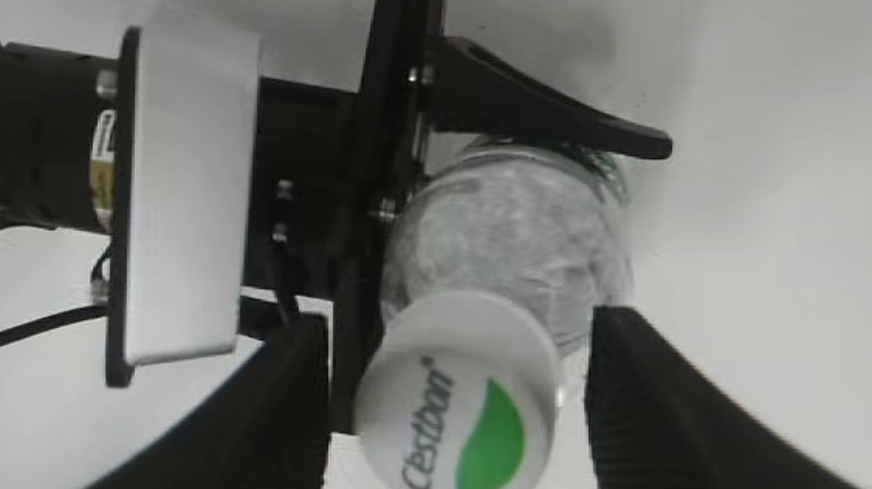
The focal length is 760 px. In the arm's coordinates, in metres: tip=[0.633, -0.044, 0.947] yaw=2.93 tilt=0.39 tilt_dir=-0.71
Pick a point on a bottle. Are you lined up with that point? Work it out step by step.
Bottle: pixel (505, 253)
Spot straight below the gripper: (459, 364)
Error right in the picture ≈ -0.004 m
Error up in the picture ≈ 0.006 m
Picture right, in the arm's axes = (cos(yaw), sin(yaw)) = (cos(2.93), sin(2.93)) = (-0.978, 0.210)
Picture up, in the arm's axes = (-sin(yaw), cos(yaw)) = (-0.210, -0.978)
Move = error right × picture right + error up × picture up = -0.004 × (-0.978, 0.210) + 0.006 × (-0.210, -0.978) = (0.003, -0.007) m
Goal = tip + move = (0.633, -0.044) + (0.003, -0.007) = (0.636, -0.051) m
Length of the move = √(0.003² + (-0.007)²) = 0.008 m
Lined up (within 0.02 m)? 0.008 < 0.02, so yes
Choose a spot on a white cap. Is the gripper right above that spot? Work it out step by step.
White cap: pixel (457, 395)
Spot straight below the gripper: (459, 364)
Error right in the picture ≈ 0.004 m
Error up in the picture ≈ 0.003 m
Picture right, in the arm's axes = (cos(yaw), sin(yaw)) = (cos(2.93), sin(2.93)) = (-0.978, 0.210)
Picture up, in the arm's axes = (-sin(yaw), cos(yaw)) = (-0.210, -0.978)
Move = error right × picture right + error up × picture up = 0.004 × (-0.978, 0.210) + 0.003 × (-0.210, -0.978) = (-0.005, -0.002) m
Goal = tip + move = (0.633, -0.044) + (-0.005, -0.002) = (0.628, -0.046) m
Length of the move = √((-0.005)² + (-0.002)²) = 0.005 m
Lined up (within 0.02 m)? 0.005 < 0.02, so yes
